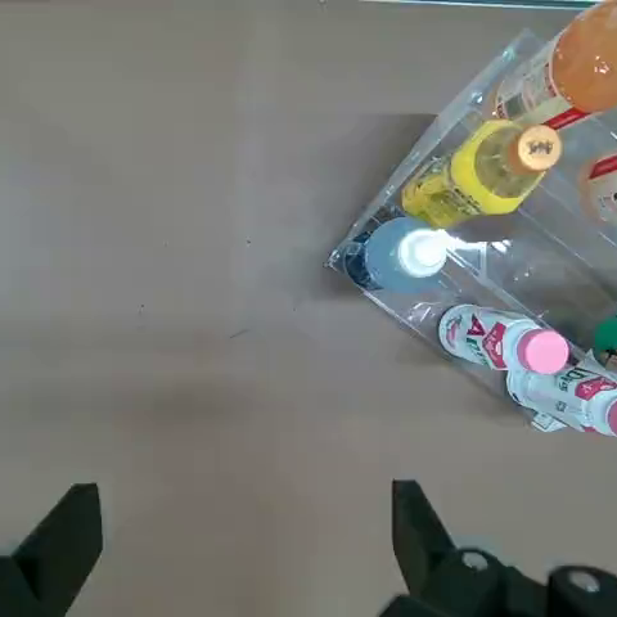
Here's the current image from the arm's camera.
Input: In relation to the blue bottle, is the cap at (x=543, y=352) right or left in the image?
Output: Right.
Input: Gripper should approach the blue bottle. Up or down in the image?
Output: Up.
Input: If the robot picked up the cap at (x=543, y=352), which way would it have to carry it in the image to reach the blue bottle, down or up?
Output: Up.
